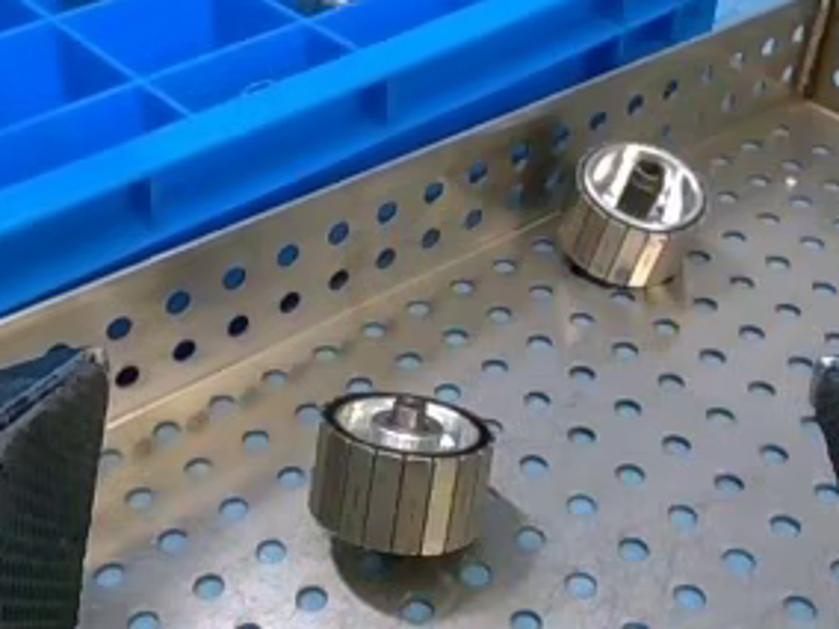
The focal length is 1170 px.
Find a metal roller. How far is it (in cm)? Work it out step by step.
Position in the image: (403, 462)
Endpoints: (318, 463), (484, 485)
Span in pixels = √((484 - 318)² + (485 - 463)²) = 167 px
Actual span ≈ 3.2 cm
Distance = focal length × actual span / span in pixels = 1170 × 3.2 / 167 = 22.4 cm
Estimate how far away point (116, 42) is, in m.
0.365
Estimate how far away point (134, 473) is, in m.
0.255
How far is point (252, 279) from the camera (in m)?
0.272
